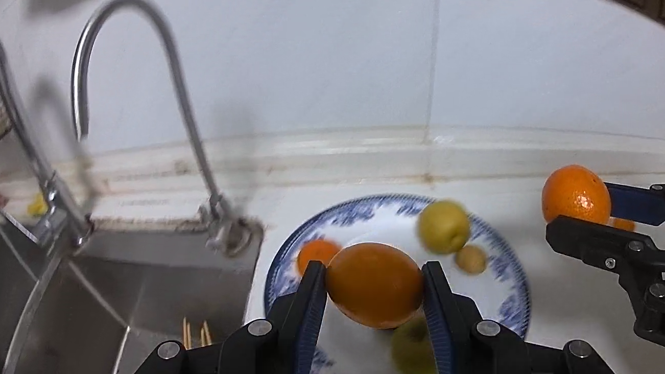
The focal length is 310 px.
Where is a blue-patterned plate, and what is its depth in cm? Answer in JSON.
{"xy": [510, 277], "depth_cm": 24.1}
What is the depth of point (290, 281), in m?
0.242
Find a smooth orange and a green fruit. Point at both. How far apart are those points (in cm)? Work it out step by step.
Smooth orange: at (375, 285), depth ≈ 10.0 cm
Green fruit: at (444, 226), depth ≈ 25.2 cm
Difference across the image ≈ 5.7 cm
Depth difference = 25.2 - 10.0 = 15.2 cm
Total distance = √(difference across the image² + depth difference²) = √(5.7² + 15.2²) = 16.2 cm
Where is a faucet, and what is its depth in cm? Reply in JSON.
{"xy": [179, 74], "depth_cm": 19.1}
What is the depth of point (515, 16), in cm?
26.0
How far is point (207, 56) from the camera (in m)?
0.269
